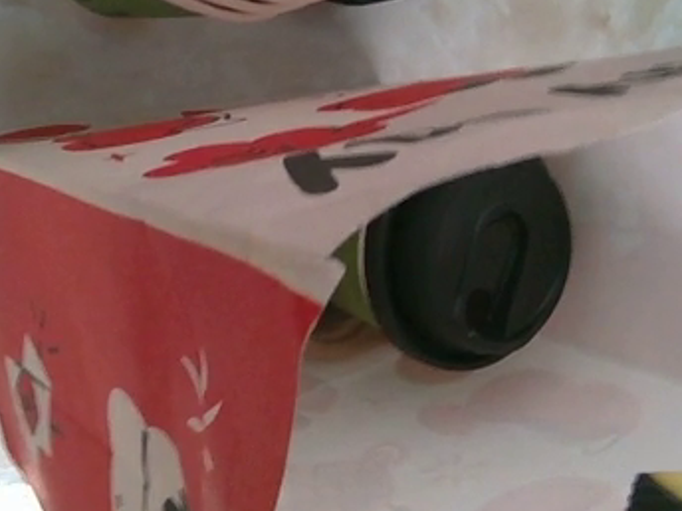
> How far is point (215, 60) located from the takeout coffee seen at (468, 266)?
about 0.15 metres
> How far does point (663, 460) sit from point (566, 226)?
about 0.09 metres
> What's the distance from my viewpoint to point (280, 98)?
about 0.36 metres
